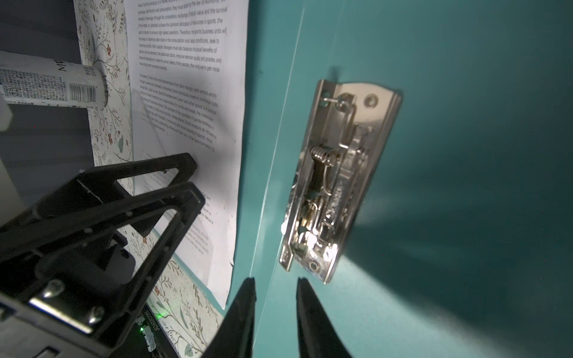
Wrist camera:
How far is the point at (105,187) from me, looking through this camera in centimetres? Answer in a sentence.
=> The distance from the camera to the point at (105,187) comes out to 14.9 cm.
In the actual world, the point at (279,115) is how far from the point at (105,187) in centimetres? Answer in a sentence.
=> The vector from the point at (279,115) to the point at (105,187) has a length of 13.8 cm.
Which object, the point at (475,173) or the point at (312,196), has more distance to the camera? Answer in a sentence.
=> Of the point at (475,173) and the point at (312,196), the camera is farther from the point at (312,196).
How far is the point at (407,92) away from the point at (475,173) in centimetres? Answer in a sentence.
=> Measured point to point, the point at (407,92) and the point at (475,173) are 3.6 cm apart.
